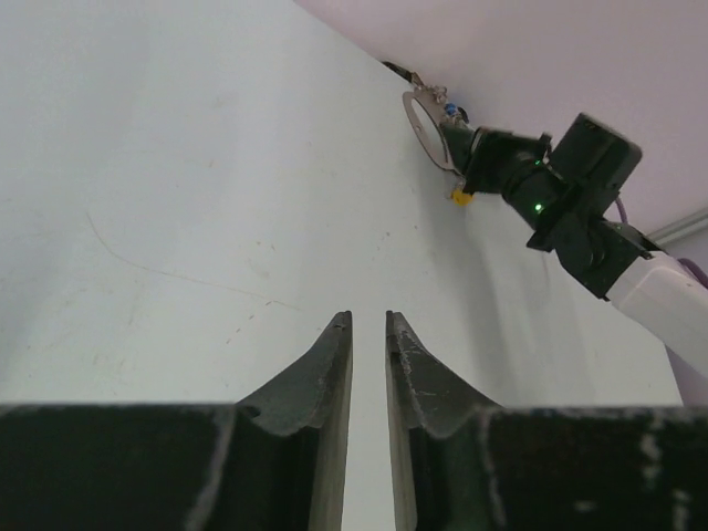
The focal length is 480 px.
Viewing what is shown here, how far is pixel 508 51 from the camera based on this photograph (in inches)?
24.28

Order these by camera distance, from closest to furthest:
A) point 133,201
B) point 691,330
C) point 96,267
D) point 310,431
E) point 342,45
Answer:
1. point 310,431
2. point 96,267
3. point 133,201
4. point 691,330
5. point 342,45

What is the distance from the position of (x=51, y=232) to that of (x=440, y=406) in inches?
11.99

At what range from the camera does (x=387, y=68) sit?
632 mm

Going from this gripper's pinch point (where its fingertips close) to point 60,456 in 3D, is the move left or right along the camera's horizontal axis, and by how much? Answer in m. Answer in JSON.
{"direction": "left", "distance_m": 0.025}

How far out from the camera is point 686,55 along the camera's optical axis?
60.0cm

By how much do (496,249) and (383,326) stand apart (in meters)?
0.24

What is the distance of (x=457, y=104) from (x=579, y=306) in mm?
344

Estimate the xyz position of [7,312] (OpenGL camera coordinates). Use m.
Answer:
(-0.192, -0.026, -0.270)

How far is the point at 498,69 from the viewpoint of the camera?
63.9 centimetres

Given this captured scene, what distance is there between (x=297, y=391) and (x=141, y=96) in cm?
37.1

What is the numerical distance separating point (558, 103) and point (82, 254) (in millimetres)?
640

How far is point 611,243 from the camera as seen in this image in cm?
41.6

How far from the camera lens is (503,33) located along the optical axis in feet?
1.95

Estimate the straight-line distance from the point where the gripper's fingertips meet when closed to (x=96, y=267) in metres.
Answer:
0.23

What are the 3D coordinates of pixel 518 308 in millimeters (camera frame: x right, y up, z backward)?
(202, -52, -576)

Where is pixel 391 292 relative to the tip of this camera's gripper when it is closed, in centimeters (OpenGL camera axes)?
(3.1, -0.7, -30.8)

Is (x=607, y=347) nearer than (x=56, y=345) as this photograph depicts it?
No

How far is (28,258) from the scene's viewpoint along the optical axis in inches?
11.34

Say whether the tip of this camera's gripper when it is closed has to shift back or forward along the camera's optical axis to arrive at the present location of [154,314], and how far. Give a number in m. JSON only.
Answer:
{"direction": "forward", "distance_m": 0.168}

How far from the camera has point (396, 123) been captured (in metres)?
0.59

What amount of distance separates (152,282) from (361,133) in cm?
30.1

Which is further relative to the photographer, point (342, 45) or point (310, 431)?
point (342, 45)

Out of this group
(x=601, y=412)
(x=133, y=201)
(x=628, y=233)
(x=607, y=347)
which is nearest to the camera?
(x=601, y=412)

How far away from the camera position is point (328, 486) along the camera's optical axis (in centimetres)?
7.6

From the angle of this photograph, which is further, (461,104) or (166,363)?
(461,104)

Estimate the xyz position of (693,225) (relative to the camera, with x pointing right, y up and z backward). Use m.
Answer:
(0.643, 0.076, -0.868)
